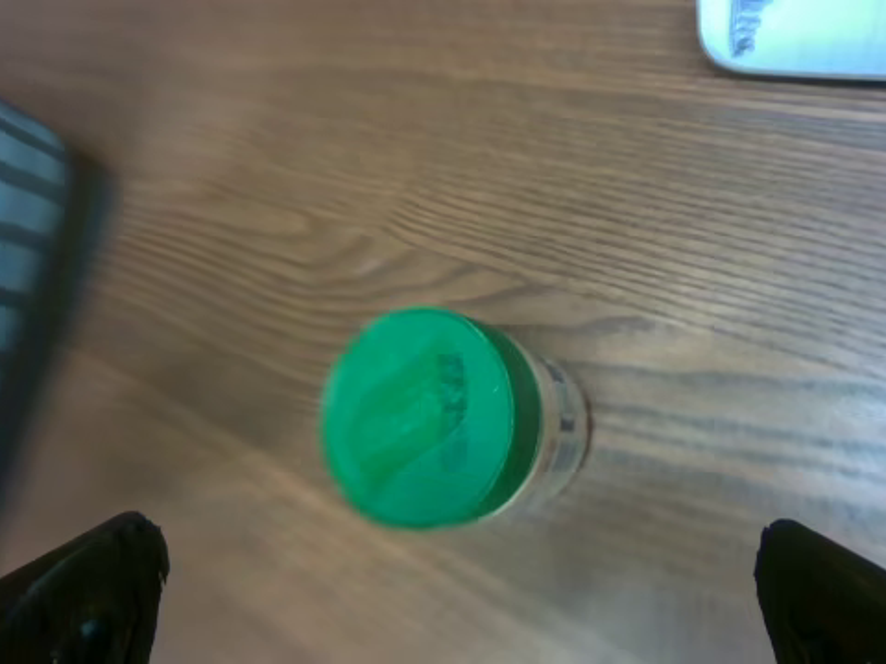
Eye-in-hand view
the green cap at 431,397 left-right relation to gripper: left
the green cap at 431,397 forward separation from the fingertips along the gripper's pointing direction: 79 mm
